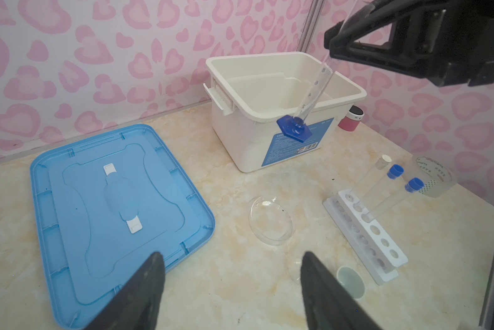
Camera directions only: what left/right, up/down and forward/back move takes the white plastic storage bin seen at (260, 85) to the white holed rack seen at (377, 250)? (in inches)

right by 7 inches, down by 13 inches, back by 10 inches

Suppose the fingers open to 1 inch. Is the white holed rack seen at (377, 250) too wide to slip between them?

yes

